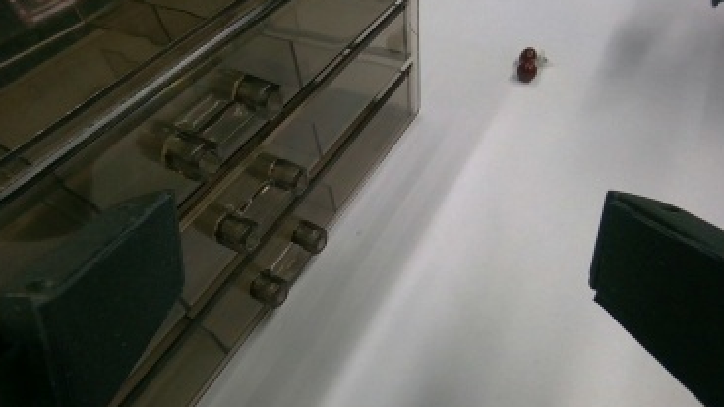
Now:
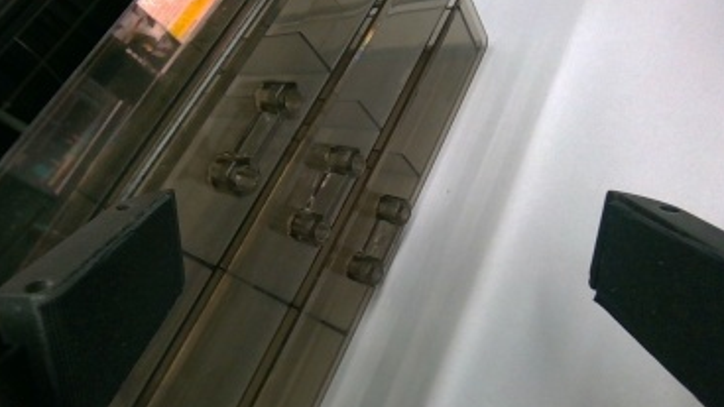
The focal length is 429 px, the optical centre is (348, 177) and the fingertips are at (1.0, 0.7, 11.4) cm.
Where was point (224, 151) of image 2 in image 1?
[185, 129]
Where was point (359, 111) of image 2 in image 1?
[310, 133]
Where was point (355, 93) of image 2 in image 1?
[311, 116]
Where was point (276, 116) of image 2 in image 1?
[253, 111]
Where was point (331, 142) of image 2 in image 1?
[278, 155]
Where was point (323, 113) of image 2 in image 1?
[282, 125]
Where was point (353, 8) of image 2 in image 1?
[332, 42]
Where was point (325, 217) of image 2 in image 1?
[259, 226]
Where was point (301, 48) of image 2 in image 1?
[287, 57]
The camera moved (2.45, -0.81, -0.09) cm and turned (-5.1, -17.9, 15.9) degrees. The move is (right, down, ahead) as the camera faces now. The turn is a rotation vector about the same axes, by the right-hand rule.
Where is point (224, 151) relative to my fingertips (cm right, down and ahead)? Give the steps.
Same point in image 1: (185, 129)
Lens distortion: small
With the camera's turn undone = (185, 129) rotated by (5.1, 17.9, -15.9) degrees = (312, 121)
Shift in x = 312 - 224 = 88 px
Pixels from centre = 312 - 348 = -36 px
Depth = (focal length * move right - pixels from centre * move ahead) / shift = (429 * 2.45 - (-36) * (-0.09)) / 88 = (1051.05 - 3.24) / 88 = 1047.81 / 88 = 11.9 cm
Right of the camera = (x - centre x) * depth / focal length = (224 - 348) * 11.9 / 429 = -3.4 cm
Down from the camera = (y - centre y) * depth / focal length = (151 - 177) * 11.9 / 429 = -0.7 cm
From the fingertips = (right, down, depth) - fingertips = (-3.4, -0.7, 11.9) - (1.0, 0.7, 11.4) = (-4.4, -1.4, 0.5) cm
Between the fingers? maybe
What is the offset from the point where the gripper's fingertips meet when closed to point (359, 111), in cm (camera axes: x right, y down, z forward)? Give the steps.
Same point in image 1: (310, 133)
Lens distortion: small
With the camera's turn undone = (310, 133) rotated by (5.1, 17.9, -15.9) degrees = (428, 87)
Shift in x = 428 - 359 = 69 px
Pixels from centre = 428 - 348 = 80 px
Depth = (focal length * move right - pixels from centre * move ahead) / shift = (429 * 2.45 - 80 * (-0.09)) / 69 = (1051.05 - (-7.2)) / 69 = 1058.25 / 69 = 15.3 cm
Right of the camera = (x - centre x) * depth / focal length = (359 - 348) * 15.3 / 429 = 0.4 cm
Down from the camera = (y - centre y) * depth / focal length = (111 - 177) * 15.3 / 429 = -2.4 cm
From the fingertips = (right, down, depth) - fingertips = (0.4, -2.4, 15.3) - (1.0, 0.7, 11.4) = (-0.6, -3.1, 3.9) cm
Between the fingers? no
